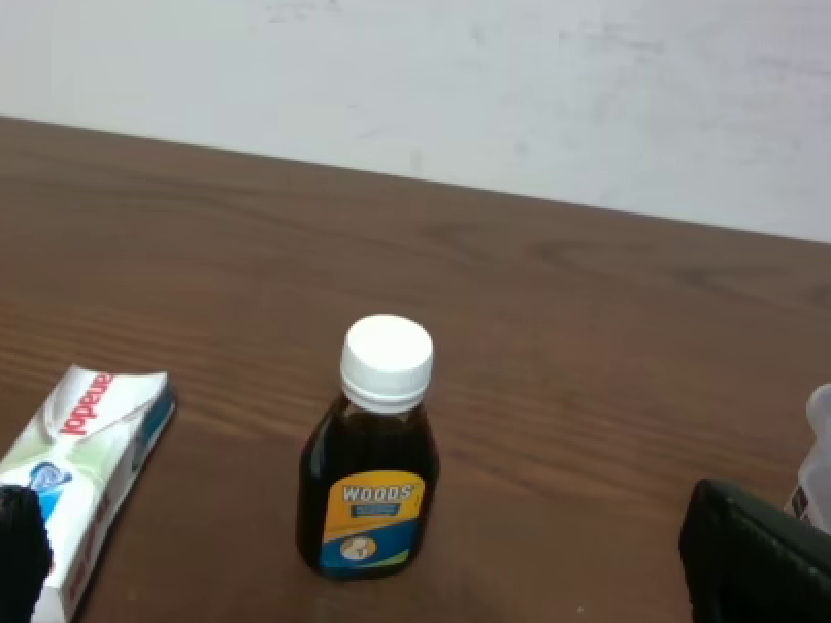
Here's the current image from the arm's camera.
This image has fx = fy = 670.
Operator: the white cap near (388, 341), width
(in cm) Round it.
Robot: Best guess: 3 centimetres.
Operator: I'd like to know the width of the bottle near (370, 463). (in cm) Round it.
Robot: It measures about 5 centimetres.
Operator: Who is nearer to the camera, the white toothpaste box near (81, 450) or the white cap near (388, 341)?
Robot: That's the white cap.
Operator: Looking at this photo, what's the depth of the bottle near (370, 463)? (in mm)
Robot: It's about 231 millimetres away.
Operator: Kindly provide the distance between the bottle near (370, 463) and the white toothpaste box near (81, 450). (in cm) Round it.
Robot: They're about 12 centimetres apart.
